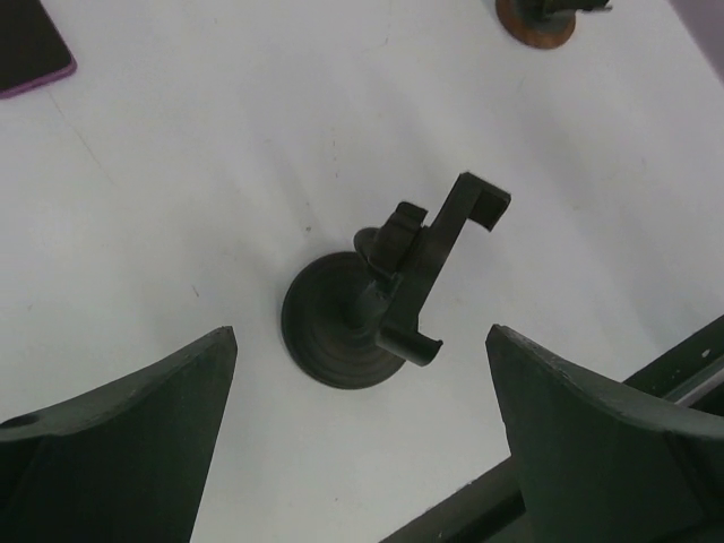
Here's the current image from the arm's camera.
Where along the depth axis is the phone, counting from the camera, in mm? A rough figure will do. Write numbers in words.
three hundred sixty-two millimetres

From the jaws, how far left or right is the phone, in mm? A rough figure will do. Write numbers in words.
two hundred sixty-nine millimetres to the left

